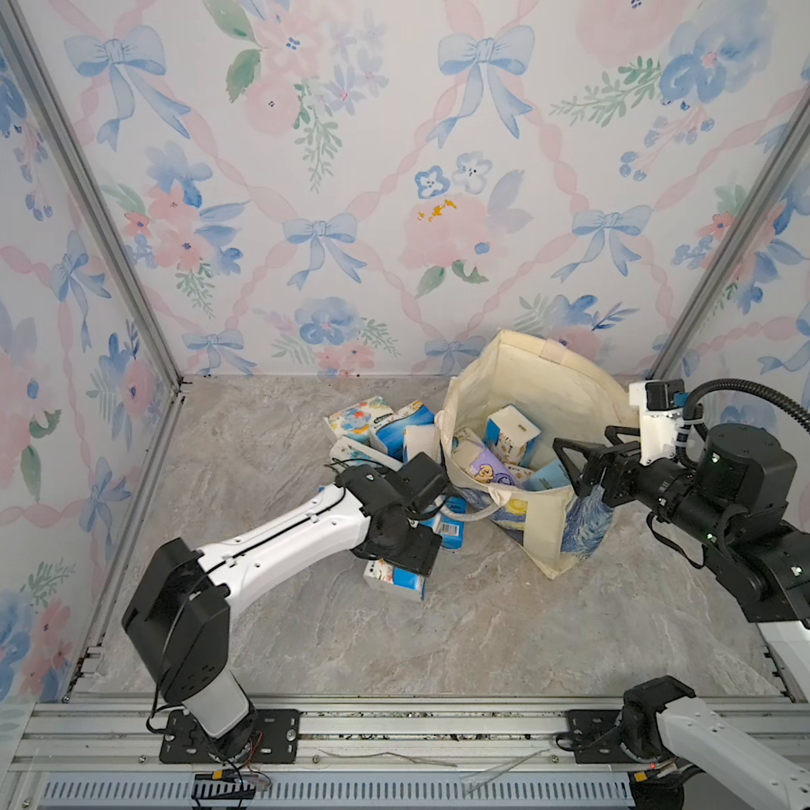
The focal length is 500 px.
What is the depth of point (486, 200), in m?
0.94
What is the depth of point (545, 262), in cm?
103.8
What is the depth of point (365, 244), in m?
1.00
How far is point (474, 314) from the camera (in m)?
1.14
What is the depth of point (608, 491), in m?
0.57
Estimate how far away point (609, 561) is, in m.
0.94
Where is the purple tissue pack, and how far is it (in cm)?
(491, 468), 82.2 cm
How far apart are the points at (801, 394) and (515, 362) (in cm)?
46.7
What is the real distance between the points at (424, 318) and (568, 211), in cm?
35.7
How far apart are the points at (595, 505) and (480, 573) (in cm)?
23.8
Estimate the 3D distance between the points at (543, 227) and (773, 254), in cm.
40.5
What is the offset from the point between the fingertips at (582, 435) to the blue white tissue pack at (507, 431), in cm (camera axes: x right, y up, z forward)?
-2.0, 0.5, 32.4
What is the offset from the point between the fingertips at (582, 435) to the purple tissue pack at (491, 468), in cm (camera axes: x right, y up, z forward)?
-8.3, -5.5, 16.8
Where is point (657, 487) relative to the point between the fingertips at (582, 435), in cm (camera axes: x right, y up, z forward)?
3.7, -5.5, -11.4
